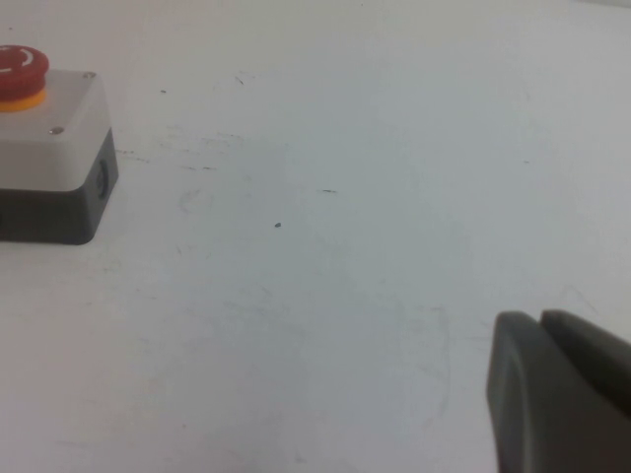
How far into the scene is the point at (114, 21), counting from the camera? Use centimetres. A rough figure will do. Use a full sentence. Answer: The scene depth at the point at (114, 21) is 55 cm.
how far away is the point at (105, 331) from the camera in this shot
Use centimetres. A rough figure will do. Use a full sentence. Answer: Relative to the camera, the point at (105, 331) sits at a depth of 28 cm.
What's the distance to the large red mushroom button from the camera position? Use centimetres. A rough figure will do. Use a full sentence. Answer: The camera is separated from the large red mushroom button by 28 cm.
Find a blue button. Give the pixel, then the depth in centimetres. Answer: I can't tell, because I don't see any blue button.
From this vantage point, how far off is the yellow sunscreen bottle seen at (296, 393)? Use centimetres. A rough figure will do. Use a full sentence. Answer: I can't spot any yellow sunscreen bottle.
